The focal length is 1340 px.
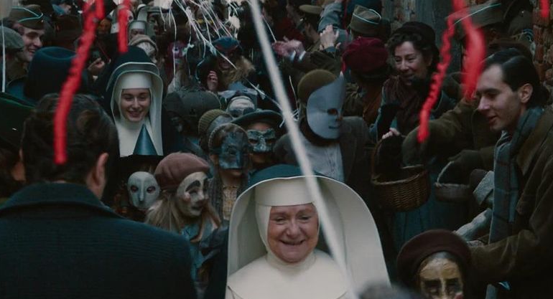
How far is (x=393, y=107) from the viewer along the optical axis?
22.2 feet

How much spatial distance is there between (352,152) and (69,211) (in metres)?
3.09

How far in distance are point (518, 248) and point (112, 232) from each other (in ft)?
7.37

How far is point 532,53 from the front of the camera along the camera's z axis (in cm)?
718

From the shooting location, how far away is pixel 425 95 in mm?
6849

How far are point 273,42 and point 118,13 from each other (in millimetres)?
3587

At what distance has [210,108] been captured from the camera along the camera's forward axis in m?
7.21

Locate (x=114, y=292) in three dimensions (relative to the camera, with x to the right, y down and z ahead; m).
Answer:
(-0.36, 0.31, 2.93)

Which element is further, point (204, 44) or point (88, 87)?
point (204, 44)

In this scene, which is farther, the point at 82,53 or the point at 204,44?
the point at 204,44

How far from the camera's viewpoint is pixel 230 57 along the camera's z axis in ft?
32.8

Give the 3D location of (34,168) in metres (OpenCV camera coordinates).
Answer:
(-0.57, 0.04, 3.11)

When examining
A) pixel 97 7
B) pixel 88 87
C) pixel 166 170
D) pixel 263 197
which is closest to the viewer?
pixel 263 197

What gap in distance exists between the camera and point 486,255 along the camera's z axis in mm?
4900

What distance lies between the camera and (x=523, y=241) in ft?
15.9

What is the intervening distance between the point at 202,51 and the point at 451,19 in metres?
2.46

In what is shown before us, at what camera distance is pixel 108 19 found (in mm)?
13256

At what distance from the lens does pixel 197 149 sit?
6.37 meters

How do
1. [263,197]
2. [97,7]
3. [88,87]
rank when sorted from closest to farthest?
[263,197]
[88,87]
[97,7]

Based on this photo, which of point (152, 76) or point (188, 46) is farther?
point (188, 46)

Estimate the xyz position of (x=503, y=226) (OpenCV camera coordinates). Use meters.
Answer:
(0.86, 0.29, 5.16)

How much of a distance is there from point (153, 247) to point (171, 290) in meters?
0.10

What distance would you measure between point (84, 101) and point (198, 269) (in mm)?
1624
